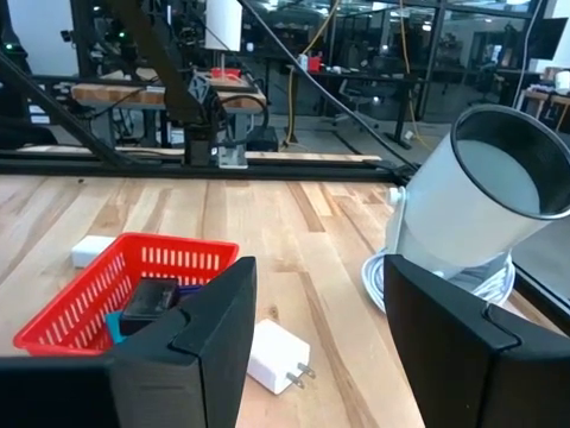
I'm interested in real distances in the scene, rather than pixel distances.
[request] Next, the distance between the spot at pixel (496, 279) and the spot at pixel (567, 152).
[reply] approximately 129mm
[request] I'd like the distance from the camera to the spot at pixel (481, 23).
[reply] approximately 4031mm
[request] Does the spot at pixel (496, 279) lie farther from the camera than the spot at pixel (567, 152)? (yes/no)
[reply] yes
